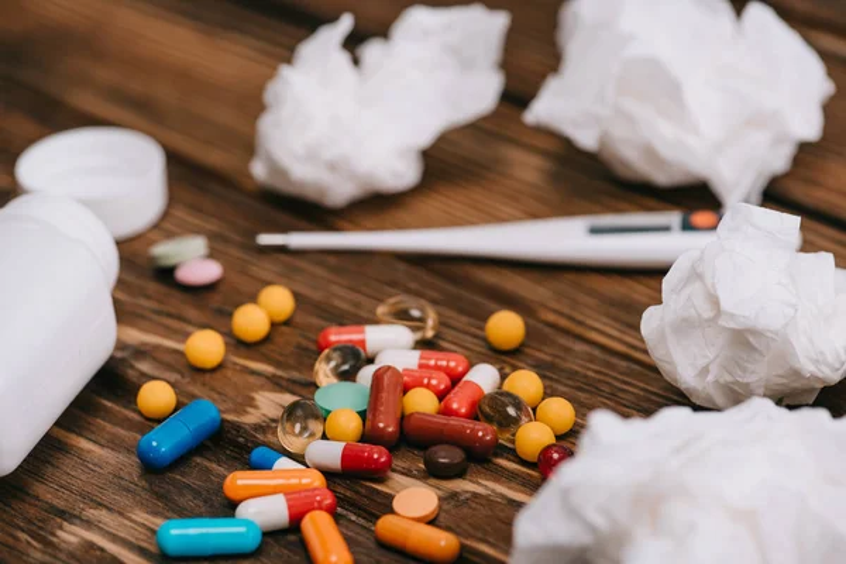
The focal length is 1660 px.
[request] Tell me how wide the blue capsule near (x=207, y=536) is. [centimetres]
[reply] 0.6 centimetres
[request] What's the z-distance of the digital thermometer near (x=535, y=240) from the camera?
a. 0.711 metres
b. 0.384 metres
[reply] b
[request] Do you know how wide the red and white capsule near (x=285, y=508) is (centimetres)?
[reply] 0.6 centimetres
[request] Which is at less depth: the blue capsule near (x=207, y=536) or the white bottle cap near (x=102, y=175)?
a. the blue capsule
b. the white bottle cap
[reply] a
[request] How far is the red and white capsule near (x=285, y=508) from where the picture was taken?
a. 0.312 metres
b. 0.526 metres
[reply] a
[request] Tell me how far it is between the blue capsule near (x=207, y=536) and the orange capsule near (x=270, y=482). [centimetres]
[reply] 1.9 centimetres
